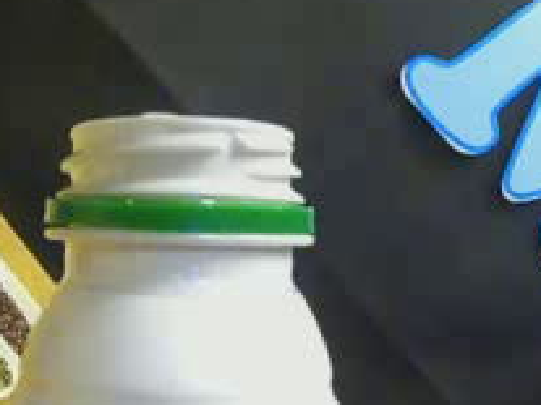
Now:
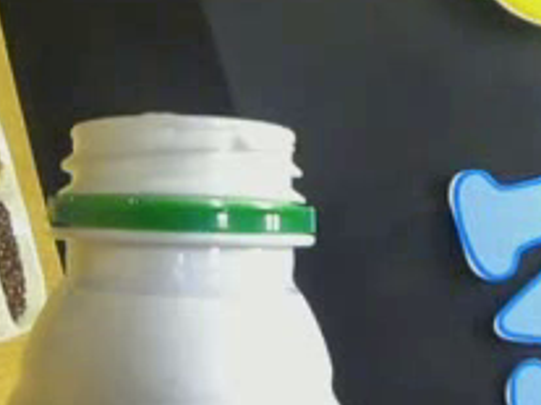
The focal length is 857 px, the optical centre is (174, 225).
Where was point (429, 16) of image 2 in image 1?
out of view
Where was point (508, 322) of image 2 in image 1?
[515, 185]
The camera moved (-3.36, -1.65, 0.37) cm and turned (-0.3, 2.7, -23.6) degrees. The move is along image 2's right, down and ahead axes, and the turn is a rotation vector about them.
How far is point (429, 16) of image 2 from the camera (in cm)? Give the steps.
Match in image 1: out of view, so can't triangulate
Depth ~ 71.9 cm
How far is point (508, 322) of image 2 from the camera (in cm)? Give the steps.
Match in image 1: (515, 185)
Lens distortion: too large to triangulate
Depth ~ 71.4 cm
